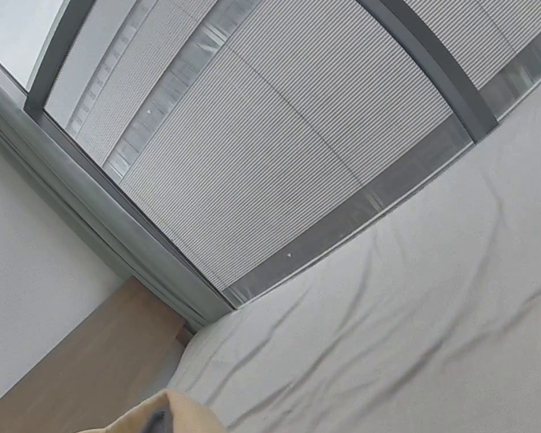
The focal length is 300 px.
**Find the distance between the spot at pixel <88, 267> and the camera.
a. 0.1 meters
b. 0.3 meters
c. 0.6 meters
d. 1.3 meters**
d.

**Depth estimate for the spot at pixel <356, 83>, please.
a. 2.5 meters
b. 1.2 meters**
b.

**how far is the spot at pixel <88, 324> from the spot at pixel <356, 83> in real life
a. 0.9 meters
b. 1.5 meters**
b.

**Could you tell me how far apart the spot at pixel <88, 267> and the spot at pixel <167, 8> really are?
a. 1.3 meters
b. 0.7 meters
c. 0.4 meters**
a.

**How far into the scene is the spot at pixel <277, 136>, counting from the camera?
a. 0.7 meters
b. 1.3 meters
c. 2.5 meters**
b.

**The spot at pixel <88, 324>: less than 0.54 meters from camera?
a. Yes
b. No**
b.

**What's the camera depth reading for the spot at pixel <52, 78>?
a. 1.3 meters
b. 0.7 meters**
a.

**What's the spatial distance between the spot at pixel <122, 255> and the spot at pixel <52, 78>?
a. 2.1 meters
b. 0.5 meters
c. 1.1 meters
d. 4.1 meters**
c.

